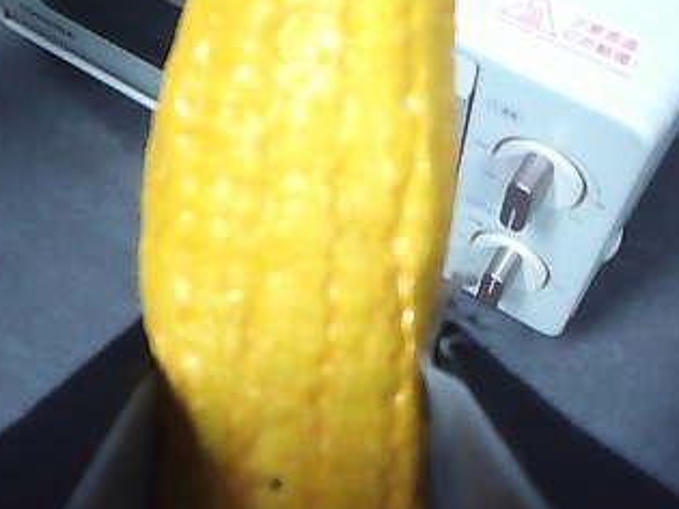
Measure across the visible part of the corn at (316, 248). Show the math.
Actual span: about 3.4 cm
Edges: (140, 240), (445, 254)
Apparent span = sqrt((445 - 140)^2 + (254 - 240)^2) = 305 px
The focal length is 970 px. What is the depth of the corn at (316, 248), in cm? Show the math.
Depth = focal length * actual span / apparent span = 970 * 3.4 / 305 = 10.8 cm
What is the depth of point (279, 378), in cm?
10.4
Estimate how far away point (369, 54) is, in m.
0.10
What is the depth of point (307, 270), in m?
0.10
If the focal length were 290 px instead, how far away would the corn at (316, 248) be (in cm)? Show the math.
Depth = focal length * actual span / apparent span = 290 * 3.4 / 305 = 3.2 cm
